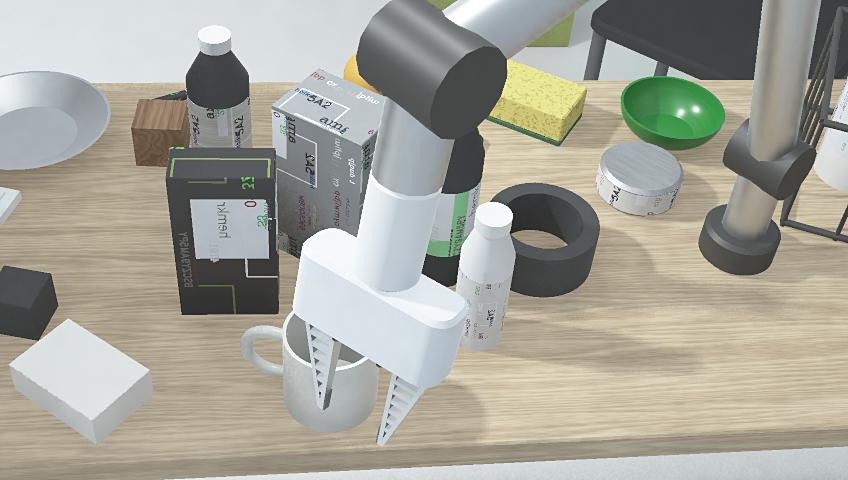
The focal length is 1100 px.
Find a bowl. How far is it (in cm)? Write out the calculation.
Location: (671, 112)
Opposite edges: (621, 94), (719, 130)
Span in the image = √((719 - 621)² + (130 - 94)²) = 104 px
Real span ≈ 11.5 cm
Distance = focal length × real span / span in the image = 1100 × 11.5 / 104 = 121.6 cm
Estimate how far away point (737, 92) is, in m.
1.284
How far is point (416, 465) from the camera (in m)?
0.907
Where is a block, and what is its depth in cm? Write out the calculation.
Location: (159, 130)
Opposite edges: (161, 100), (161, 166)
Span in the image = 166 - 100 = 66 px
Real span ≈ 6.6 cm
Distance = focal length × real span / span in the image = 1100 × 6.6 / 66 = 110.0 cm
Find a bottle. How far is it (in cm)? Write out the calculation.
Location: (486, 276)
Opposite edges: (458, 272), (511, 280)
Span in the image = √((511 - 458)² + (280 - 272)²) = 54 px
Real span ≈ 4.5 cm
Distance = focal length × real span / span in the image = 1100 × 4.5 / 54 = 91.7 cm
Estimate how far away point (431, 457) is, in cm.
90.1
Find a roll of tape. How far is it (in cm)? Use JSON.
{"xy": [556, 221], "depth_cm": 107.1}
